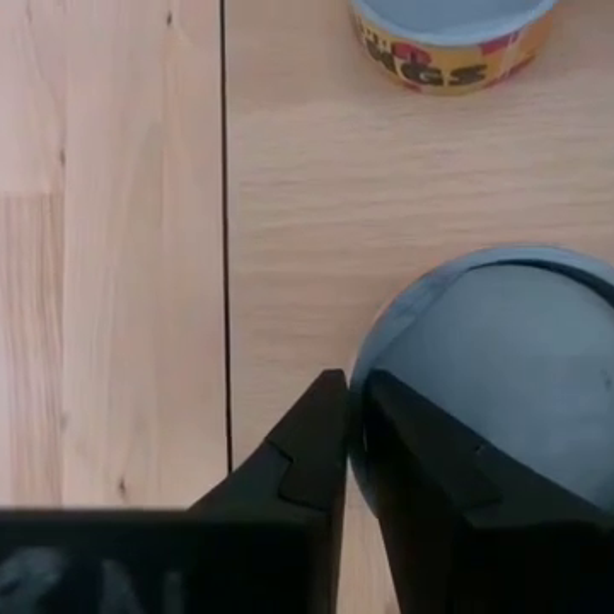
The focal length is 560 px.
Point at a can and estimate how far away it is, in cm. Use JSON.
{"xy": [449, 45], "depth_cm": 13.6}
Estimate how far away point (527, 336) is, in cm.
10.7
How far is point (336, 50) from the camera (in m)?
0.172
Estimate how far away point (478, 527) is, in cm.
5.7
